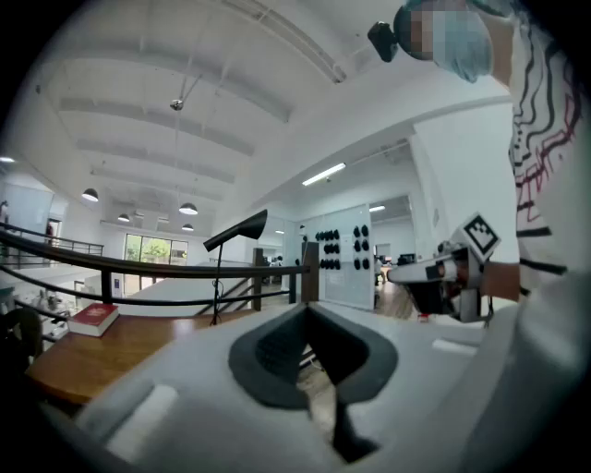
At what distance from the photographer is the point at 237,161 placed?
12.051ft

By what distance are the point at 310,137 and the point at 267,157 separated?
4.557ft

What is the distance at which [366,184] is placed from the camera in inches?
130.13

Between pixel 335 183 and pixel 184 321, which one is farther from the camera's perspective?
pixel 335 183

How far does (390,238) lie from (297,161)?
574.4cm

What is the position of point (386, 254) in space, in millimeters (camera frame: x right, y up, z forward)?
(3915, -909, 5759)

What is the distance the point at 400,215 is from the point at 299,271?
607.7 cm

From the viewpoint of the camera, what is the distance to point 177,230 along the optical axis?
527.7cm

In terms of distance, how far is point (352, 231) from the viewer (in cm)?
353.2

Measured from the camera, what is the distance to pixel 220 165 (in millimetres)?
3758

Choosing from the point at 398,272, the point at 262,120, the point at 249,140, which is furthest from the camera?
the point at 249,140

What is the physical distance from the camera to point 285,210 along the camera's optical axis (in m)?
4.90

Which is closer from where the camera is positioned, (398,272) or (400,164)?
(398,272)

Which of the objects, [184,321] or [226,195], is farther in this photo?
[226,195]

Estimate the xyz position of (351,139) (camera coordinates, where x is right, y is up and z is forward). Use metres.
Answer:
(0.517, 0.971, 1.220)

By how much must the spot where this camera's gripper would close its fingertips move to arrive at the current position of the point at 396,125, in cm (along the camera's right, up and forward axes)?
(85.2, 103.8, 79.7)

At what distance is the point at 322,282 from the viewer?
157.71 inches

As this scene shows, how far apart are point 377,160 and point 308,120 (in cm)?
227.4

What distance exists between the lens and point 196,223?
583.1 cm

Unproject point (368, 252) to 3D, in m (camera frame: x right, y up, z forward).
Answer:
(1.648, -0.436, 3.161)

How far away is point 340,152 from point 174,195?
6.50 m

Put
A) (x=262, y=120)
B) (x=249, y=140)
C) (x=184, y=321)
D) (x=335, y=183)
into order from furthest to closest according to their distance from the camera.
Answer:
1. (x=335, y=183)
2. (x=249, y=140)
3. (x=262, y=120)
4. (x=184, y=321)

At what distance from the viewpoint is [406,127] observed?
89.9cm

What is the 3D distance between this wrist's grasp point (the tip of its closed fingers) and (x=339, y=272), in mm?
3847

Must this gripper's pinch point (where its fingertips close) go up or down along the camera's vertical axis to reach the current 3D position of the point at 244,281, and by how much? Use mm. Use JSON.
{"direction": "down", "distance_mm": 833}

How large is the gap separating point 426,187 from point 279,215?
404.7 cm

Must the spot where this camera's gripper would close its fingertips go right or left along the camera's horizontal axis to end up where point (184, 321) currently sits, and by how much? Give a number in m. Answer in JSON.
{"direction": "left", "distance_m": 0.715}
